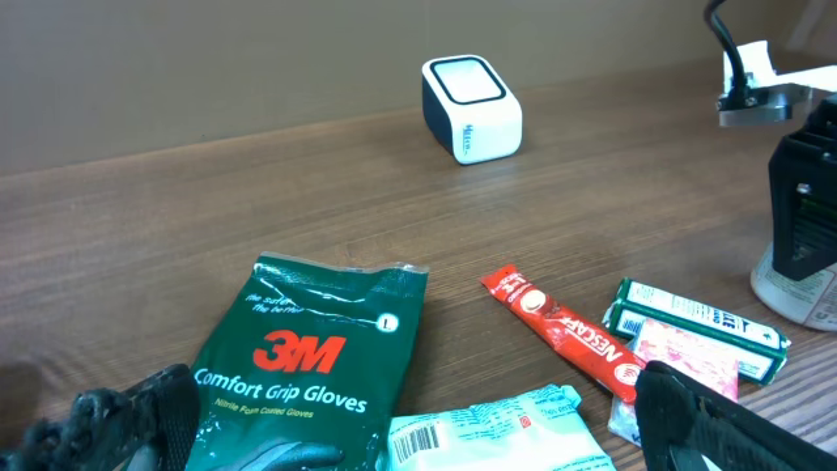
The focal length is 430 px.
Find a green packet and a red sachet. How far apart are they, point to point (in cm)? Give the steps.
Green packet: pixel (301, 366), depth ≈ 25.5 cm
Red sachet: pixel (580, 340), depth ≈ 26.3 cm
Offset in the image plane ≈ 17.1 cm
Depth offset = 26.3 - 25.5 = 0.8 cm
Total distance = sqrt(offset in the image plane^2 + depth offset^2) = sqrt(17.1^2 + 0.8^2) = 17.1 cm
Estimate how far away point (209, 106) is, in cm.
53.1
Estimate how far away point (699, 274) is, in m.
0.34
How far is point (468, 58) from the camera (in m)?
0.52
